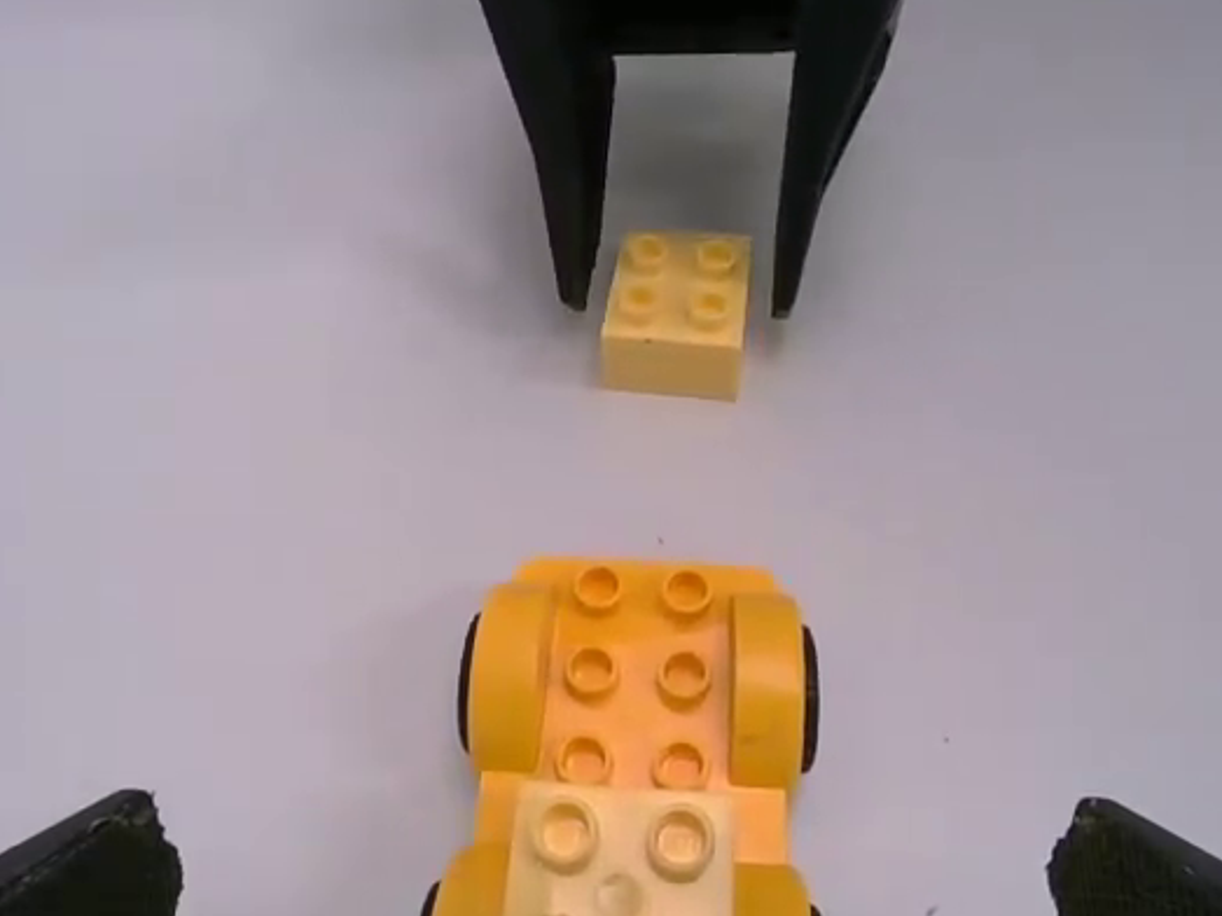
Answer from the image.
Prompt: So how far away from us is the light yellow block at (676, 309) in this picture?
Response: 8.3 inches

Prompt: I'm wondering whether the light yellow block at (676, 309) is less wide than 2 inches. Return a boolean.
Response: True

